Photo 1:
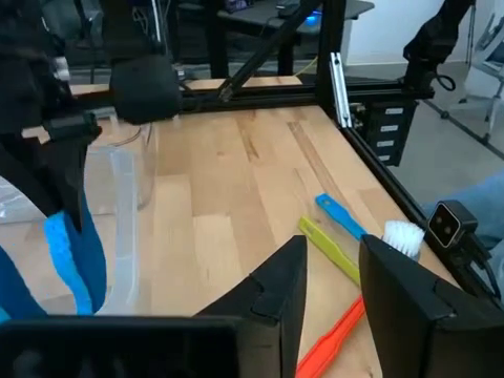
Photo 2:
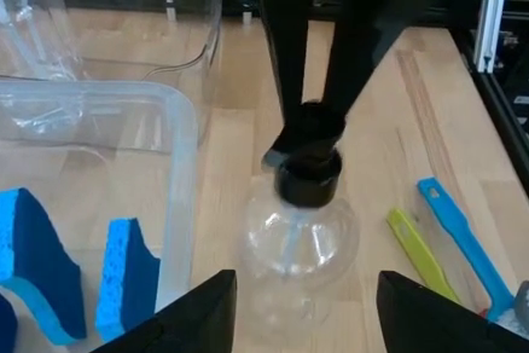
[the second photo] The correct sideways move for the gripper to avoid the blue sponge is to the right.
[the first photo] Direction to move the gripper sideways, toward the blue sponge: left.
